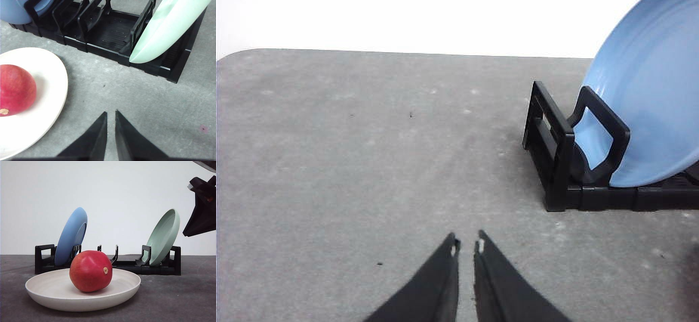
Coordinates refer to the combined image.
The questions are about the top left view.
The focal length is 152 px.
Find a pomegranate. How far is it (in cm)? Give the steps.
Position in the image: (15, 90)
Endpoints: (18, 66), (18, 113)
Apparent size = 113 - 66 = 47 px
True size: about 7.1 cm
Distance = focal length * true size / apparent size = 152 * 7.1 / 47 = 23.0 cm
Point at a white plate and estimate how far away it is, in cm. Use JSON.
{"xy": [51, 84], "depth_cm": 27.6}
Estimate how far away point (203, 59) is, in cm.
26.4
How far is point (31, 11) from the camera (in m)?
0.302
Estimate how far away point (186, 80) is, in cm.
24.8
